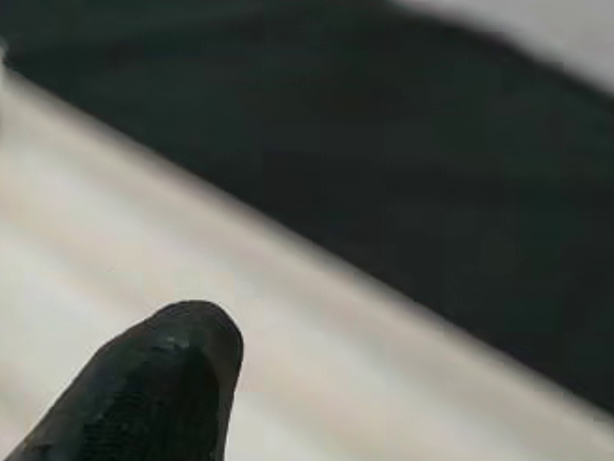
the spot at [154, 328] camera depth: 0.090 m
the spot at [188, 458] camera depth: 0.081 m
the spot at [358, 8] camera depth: 0.814 m
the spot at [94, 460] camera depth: 0.068 m
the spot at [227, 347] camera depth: 0.096 m
